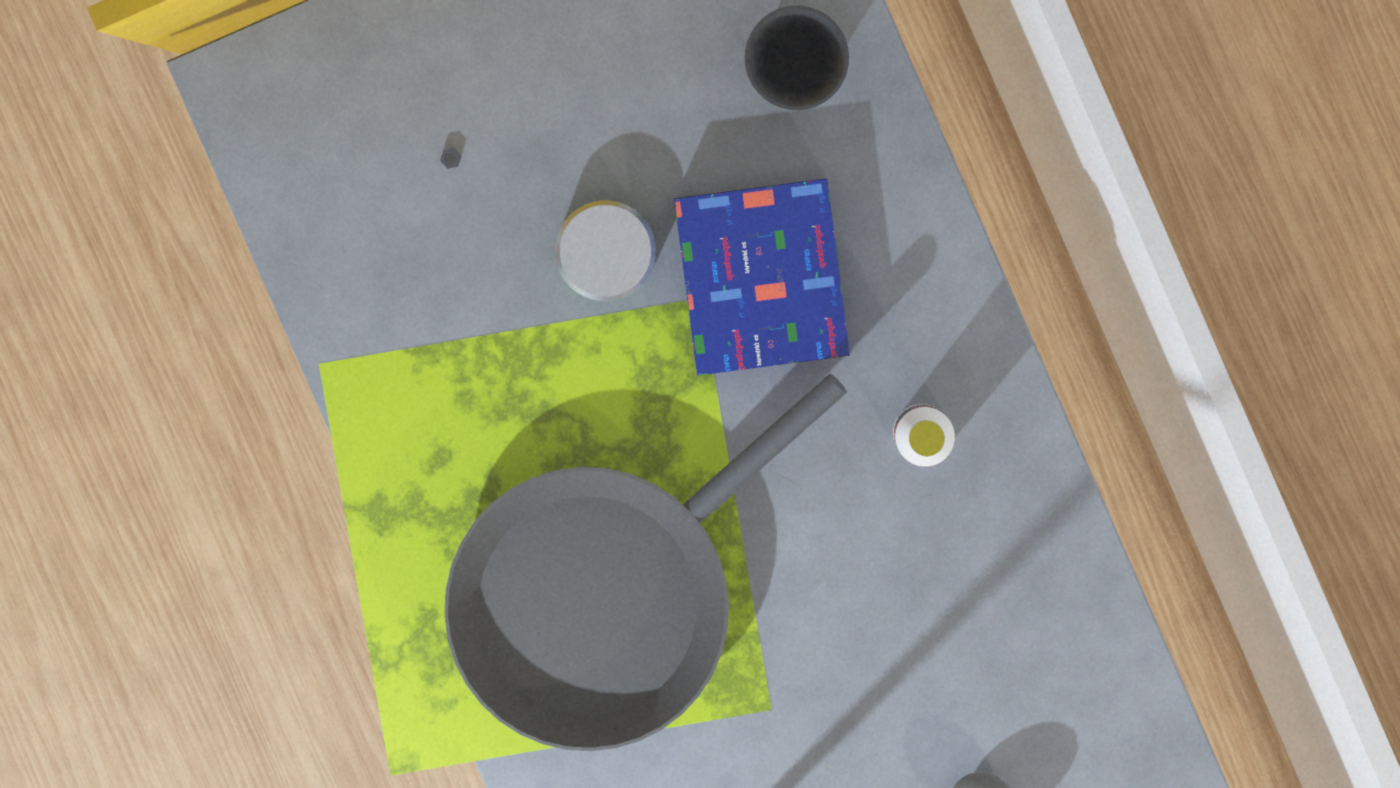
1. Find out if the surface at (622, 671) is farther than 8.6 m from the camera
nope
2. Quick sanity check: the pan at (600, 596) more than 8.3 m out from the camera?
nope
3. Check if the cup at (796, 57) is closer to camera than the surface at (1121, 39).
yep
4. The bottle at (923, 435) is how far from the camera?
roughly 4.79 m
5. depth of the can at (605, 250)
roughly 4.87 m
6. Give me the depth of the surface at (764, 83).
roughly 4.85 m
7. which is nearer, the surface at (898, 20) or the surface at (584, 475)
the surface at (584, 475)
